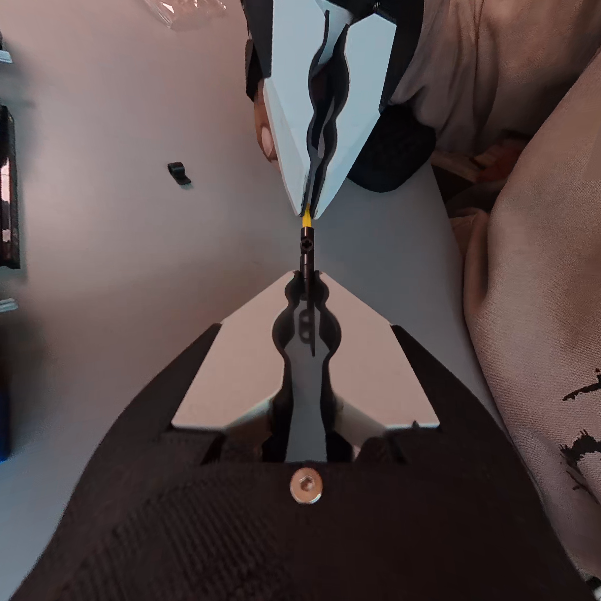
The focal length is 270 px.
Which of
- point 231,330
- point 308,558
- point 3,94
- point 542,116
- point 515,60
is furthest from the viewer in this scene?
point 542,116

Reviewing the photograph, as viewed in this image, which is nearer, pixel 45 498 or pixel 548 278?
pixel 45 498

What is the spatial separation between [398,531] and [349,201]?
0.764ft

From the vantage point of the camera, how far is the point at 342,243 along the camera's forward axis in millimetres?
215

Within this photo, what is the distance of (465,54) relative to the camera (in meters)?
0.257

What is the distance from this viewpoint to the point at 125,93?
0.194m

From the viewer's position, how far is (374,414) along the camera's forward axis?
0.066 m

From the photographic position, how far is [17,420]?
0.351 feet

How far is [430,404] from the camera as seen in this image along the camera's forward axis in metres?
0.068

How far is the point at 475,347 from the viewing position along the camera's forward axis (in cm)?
21.7

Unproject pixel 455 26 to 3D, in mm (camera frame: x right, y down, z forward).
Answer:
(142, -250, 243)

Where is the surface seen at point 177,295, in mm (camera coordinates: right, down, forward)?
(-67, -2, 150)

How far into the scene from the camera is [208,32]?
263 mm

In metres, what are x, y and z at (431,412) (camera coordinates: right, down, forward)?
(0.033, 0.028, 0.067)

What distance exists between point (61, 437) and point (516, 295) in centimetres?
28.3

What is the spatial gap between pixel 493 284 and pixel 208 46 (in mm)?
331

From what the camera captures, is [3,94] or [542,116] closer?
[3,94]

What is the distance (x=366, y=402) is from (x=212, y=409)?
0.128 ft

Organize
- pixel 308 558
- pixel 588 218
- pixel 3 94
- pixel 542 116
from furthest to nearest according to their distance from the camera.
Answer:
pixel 542 116 → pixel 588 218 → pixel 3 94 → pixel 308 558

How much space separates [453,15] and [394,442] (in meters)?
0.358

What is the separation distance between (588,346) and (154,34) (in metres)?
0.405

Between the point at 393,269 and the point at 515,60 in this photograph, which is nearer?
the point at 393,269

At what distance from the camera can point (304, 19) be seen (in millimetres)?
126
